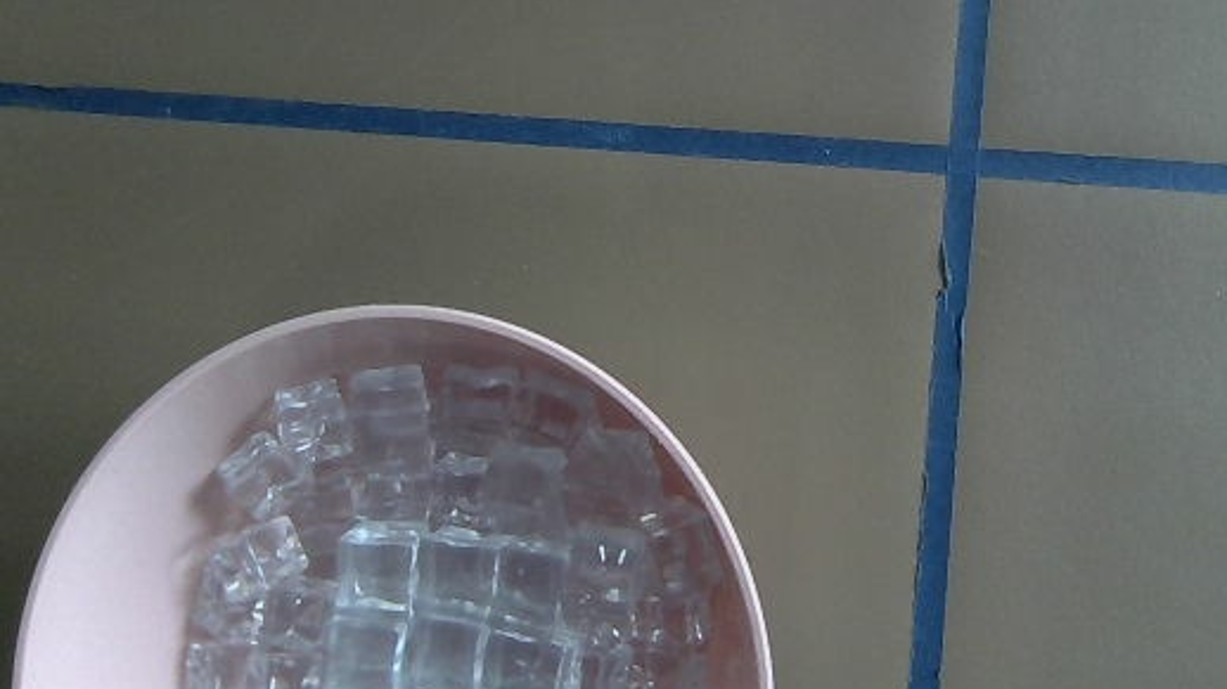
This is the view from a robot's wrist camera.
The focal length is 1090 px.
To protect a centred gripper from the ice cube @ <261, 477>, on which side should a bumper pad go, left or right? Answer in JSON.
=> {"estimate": "left"}
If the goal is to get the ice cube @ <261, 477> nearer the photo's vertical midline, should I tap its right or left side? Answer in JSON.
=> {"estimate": "left"}
